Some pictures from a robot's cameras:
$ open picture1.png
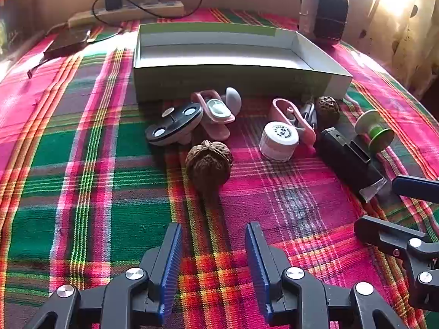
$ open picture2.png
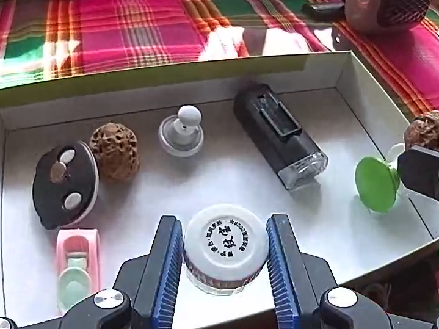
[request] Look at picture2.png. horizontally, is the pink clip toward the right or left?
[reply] left
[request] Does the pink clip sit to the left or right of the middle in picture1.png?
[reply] right
